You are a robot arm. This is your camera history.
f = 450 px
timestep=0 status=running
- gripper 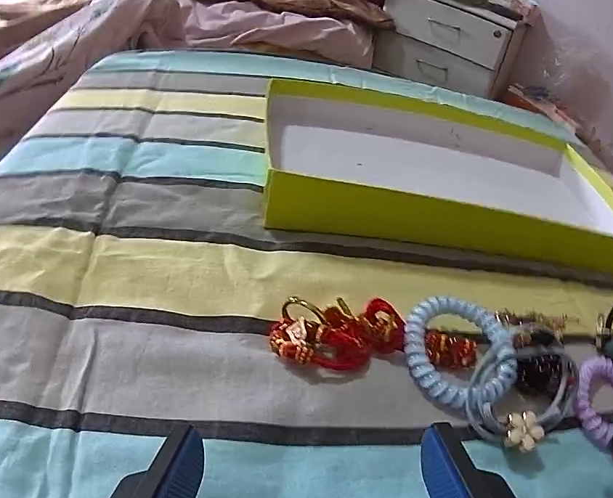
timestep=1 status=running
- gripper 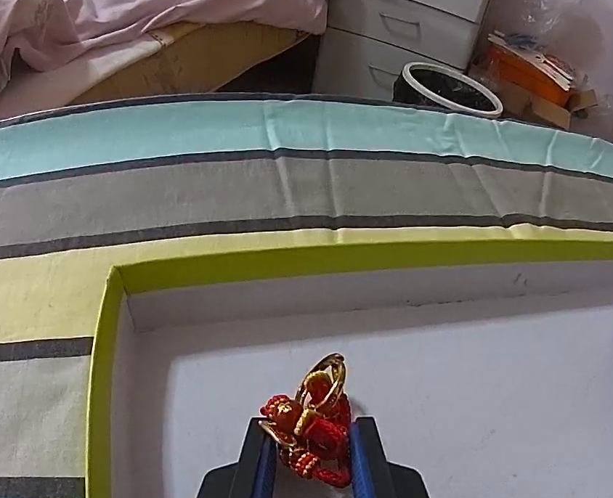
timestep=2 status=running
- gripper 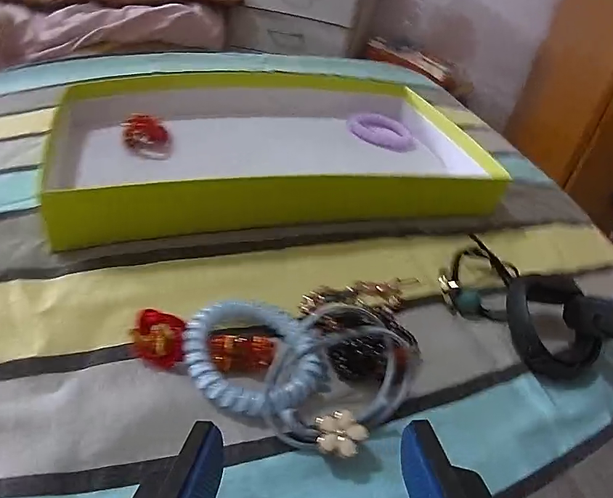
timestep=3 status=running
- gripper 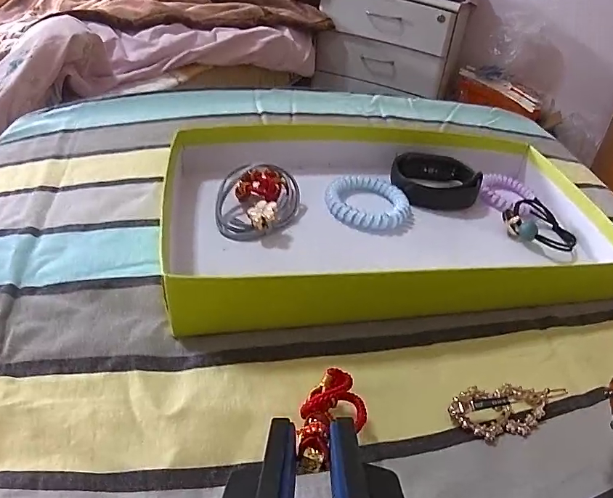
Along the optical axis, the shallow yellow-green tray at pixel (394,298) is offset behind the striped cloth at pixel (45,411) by 2 in.
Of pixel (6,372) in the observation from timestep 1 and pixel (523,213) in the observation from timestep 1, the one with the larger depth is pixel (523,213) in the observation from timestep 1.
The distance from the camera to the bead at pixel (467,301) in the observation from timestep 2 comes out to 8 in.
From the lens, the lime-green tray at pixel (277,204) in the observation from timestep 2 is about 9 in away.
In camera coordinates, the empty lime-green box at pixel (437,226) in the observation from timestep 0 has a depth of 9 in.
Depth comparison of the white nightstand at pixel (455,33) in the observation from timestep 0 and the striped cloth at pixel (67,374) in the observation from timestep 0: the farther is the white nightstand.
